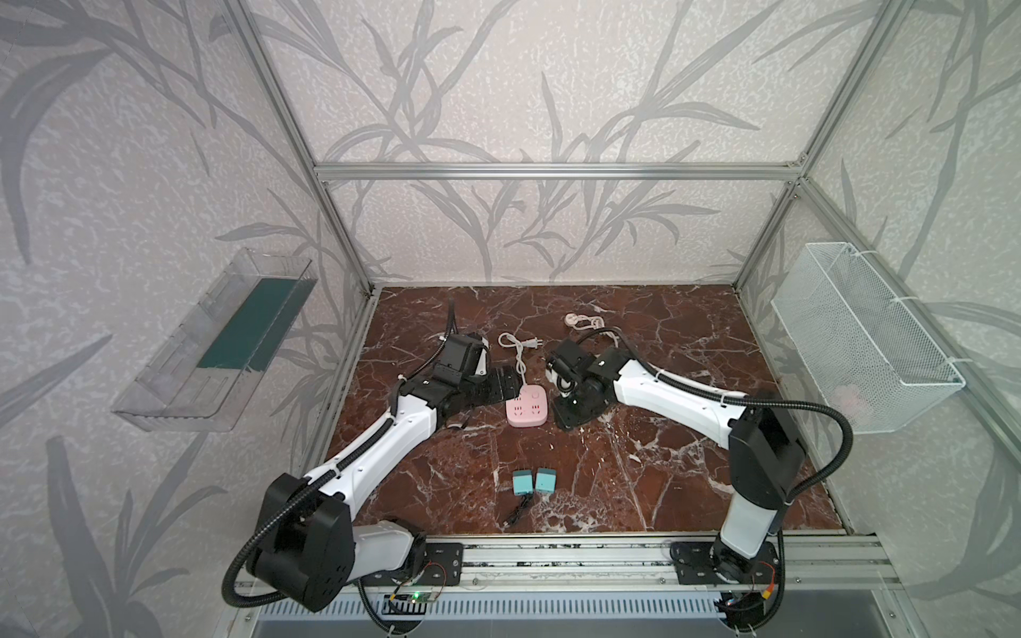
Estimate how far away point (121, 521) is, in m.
0.542
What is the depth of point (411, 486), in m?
0.852
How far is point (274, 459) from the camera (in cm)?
85.2
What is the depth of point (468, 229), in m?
1.127
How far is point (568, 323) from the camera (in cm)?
112.2
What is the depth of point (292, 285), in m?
0.728
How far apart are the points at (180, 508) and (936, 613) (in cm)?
127.5
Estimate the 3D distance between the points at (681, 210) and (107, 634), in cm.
133.5
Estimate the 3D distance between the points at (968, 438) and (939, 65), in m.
0.621
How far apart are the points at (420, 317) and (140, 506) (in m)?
0.700
